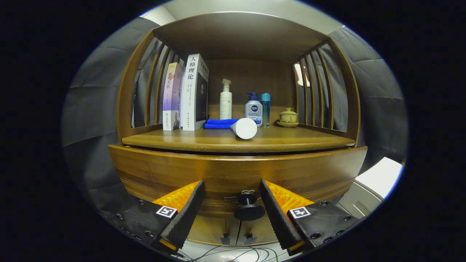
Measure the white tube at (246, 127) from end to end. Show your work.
Real size ≈ 4.0 cm
Edge pixels: (236, 136), (254, 121)
Size in the image = √((254 − 236)² + (136 − 121)²) = 23 px
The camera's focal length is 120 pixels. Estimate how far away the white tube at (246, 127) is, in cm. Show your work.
Distance from the camera = focal length × real size / size in the image = 120 × 4.0 / 23 = 20.9 cm
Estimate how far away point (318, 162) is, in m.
0.141
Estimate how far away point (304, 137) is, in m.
0.230
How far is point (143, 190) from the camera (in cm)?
15.0
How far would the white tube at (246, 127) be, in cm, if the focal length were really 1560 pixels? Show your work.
Distance from the camera = focal length × real size / size in the image = 1560 × 4.0 / 23 = 271.3 cm
